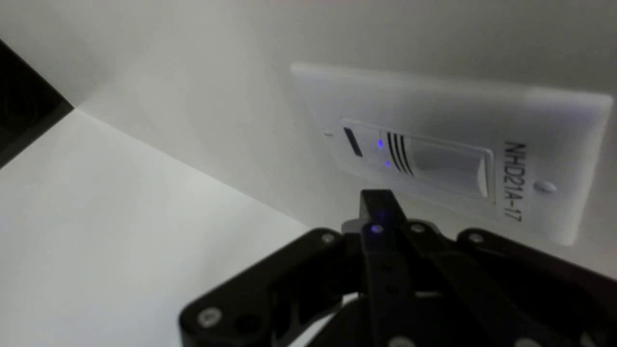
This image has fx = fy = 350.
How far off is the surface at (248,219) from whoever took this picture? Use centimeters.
The depth is 38.7 cm.
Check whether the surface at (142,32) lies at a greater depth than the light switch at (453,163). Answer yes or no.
Yes.
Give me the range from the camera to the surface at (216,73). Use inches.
Somewhere near 8.6 in.
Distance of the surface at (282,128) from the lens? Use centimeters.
Estimated at 21.8 cm.
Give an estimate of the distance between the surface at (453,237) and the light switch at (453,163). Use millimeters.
My estimate is 61 mm.
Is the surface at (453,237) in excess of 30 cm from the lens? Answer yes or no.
No.
